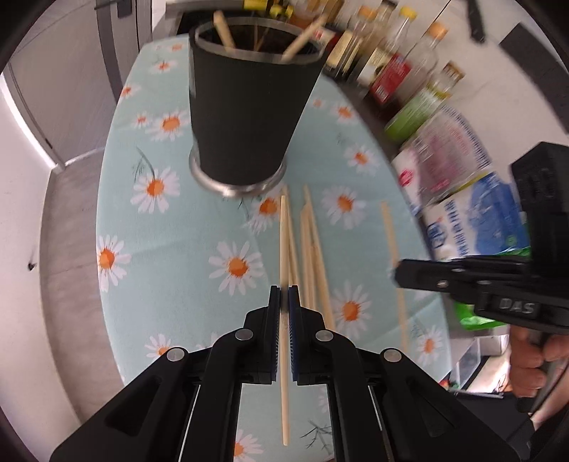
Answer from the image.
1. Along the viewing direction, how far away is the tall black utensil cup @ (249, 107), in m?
About 0.130 m.
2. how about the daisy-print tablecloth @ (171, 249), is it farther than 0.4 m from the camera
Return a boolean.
False
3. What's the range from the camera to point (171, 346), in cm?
About 17.2 cm.
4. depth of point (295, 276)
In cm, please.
About 22.5 cm.
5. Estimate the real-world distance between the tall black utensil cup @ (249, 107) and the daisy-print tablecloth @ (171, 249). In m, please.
About 0.154 m.
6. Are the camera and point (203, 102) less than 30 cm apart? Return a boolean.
True
